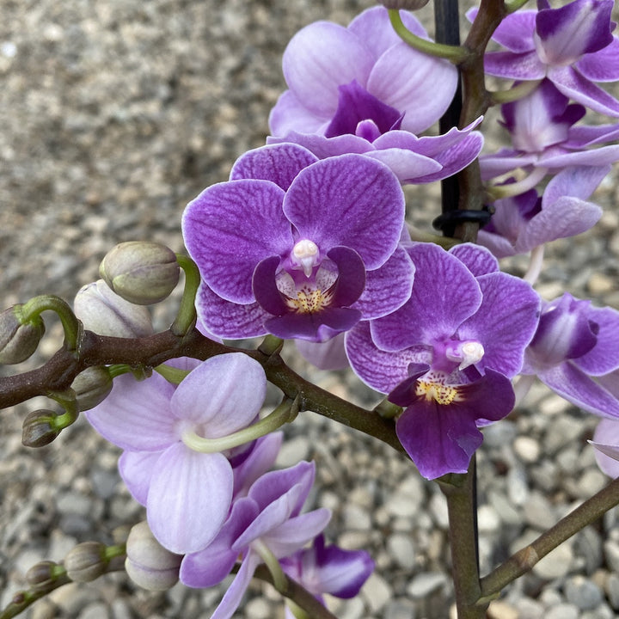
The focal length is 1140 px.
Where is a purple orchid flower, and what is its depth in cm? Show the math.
Position in the image: (448, 353)
Edge pixels: (420, 472), (475, 247)
Span in pixels = √((475 - 420)² + (472 - 247)²) = 232 px
Real span ≈ 5.2 cm
Distance from the camera = focal length × real span / span in pixels = 1140 × 5.2 / 232 = 25.6 cm
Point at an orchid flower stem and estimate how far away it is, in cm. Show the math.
Position in the image: (244, 433)
Edge pixels: (190, 449), (297, 412)
Span in pixels = √((297 - 190)² + (449 - 412)²) = 113 px
Real span ≈ 2.5 cm
Distance from the camera = focal length × real span / span in pixels = 1140 × 2.5 / 113 = 25.2 cm
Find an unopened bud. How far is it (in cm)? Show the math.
Position in the image: (141, 272)
Edge pixels: (100, 266), (178, 276)
Span in pixels = √((178 - 100)² + (276 - 266)²) = 79 px
Real span ≈ 1.6 cm
Distance from the camera = focal length × real span / span in pixels = 1140 × 1.6 / 79 = 23.1 cm
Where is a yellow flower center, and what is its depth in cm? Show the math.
Position in the image: (438, 392)
Edge pixels: (415, 387), (462, 398)
Span in pixels = √((462 - 415)² + (398 - 387)²) = 48 px
Real span ≈ 1.1 cm
Distance from the camera = focal length × real span / span in pixels = 1140 × 1.1 / 48 = 26.1 cm
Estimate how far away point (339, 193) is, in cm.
23.7
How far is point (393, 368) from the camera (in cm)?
26.0
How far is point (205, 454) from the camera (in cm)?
25.4
